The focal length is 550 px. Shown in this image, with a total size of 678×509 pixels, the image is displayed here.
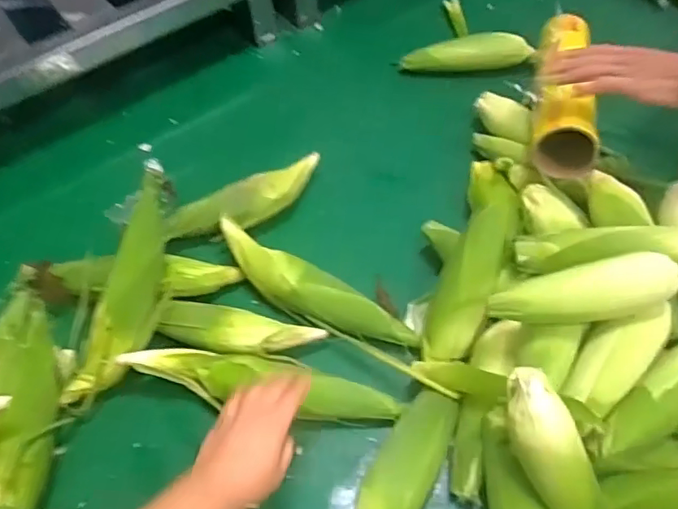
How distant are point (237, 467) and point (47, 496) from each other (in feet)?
1.152

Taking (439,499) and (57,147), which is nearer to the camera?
(439,499)

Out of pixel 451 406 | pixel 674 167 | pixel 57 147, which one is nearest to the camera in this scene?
pixel 451 406

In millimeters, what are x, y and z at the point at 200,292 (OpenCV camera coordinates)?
(-197, 54, 782)

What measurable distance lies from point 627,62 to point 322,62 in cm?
62.0

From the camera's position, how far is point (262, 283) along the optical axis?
0.778 meters

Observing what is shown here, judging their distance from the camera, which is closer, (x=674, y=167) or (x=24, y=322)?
(x=24, y=322)

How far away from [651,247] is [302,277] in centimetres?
42.9

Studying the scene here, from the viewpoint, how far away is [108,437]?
71.6 cm

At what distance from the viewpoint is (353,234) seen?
0.878 m

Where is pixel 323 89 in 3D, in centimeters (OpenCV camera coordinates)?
(-3.0, -32.8, 109.5)

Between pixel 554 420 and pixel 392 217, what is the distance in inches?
17.74

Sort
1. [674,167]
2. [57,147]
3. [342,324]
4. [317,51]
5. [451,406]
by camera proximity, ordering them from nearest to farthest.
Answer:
1. [451,406]
2. [342,324]
3. [674,167]
4. [57,147]
5. [317,51]

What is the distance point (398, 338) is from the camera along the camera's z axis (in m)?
0.732

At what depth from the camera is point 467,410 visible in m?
0.652

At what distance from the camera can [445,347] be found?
27.82 inches

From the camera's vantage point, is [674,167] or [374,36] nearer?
[674,167]

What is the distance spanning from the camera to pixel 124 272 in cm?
72.5

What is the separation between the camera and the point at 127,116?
1048 millimetres

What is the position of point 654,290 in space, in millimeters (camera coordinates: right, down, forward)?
(336, 39, 585)

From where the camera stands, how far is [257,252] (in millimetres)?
772

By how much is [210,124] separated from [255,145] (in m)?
0.095

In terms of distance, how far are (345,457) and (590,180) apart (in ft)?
1.682
